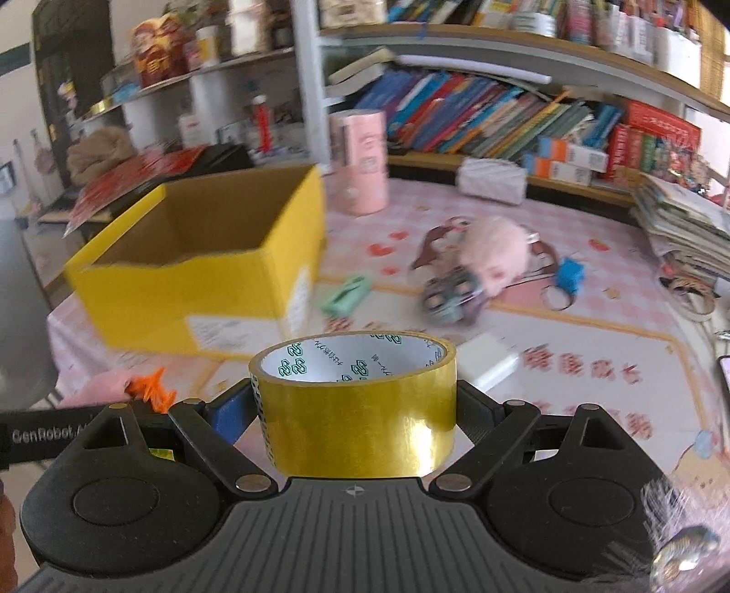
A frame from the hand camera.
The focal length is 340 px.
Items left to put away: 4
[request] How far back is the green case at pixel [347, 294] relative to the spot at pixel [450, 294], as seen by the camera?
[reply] Depth difference is 52 mm.
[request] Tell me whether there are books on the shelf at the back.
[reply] Yes, there are.
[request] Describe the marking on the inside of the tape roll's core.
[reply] The white inner core has a repeated green printed logo on it.
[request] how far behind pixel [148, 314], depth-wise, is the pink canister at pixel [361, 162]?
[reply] About 196 mm.
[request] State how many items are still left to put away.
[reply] There are 4 items left to put away.
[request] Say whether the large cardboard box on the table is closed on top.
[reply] No, the box is open on top.
